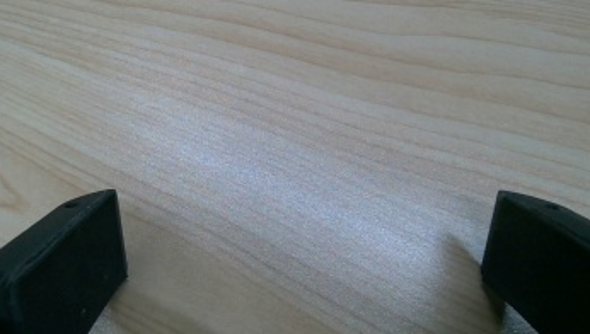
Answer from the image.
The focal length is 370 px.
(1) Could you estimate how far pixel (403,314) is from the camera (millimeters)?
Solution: 93 mm
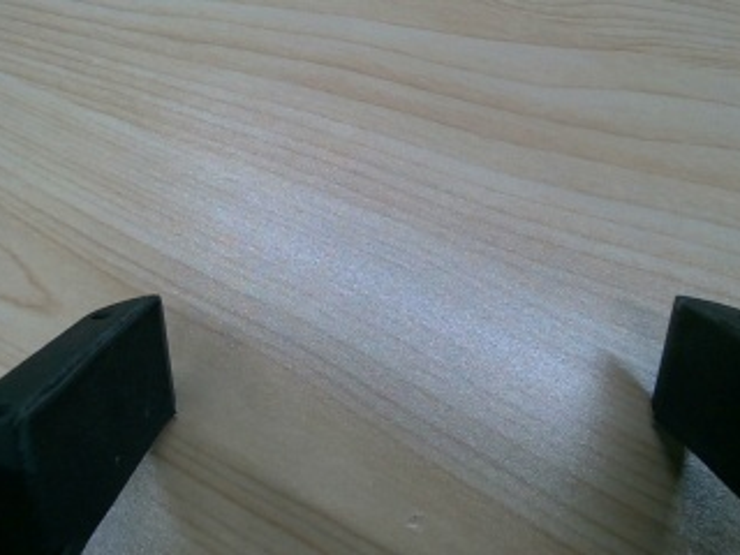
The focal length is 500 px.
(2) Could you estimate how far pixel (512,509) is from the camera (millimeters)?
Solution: 89 mm
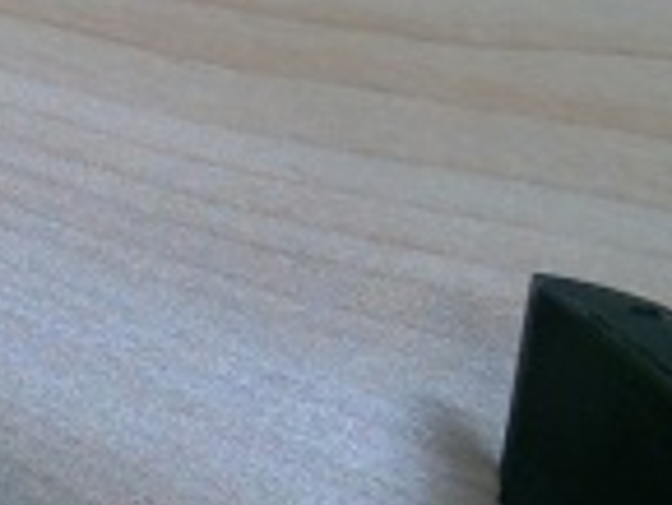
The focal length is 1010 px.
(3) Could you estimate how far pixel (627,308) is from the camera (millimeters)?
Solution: 88 mm
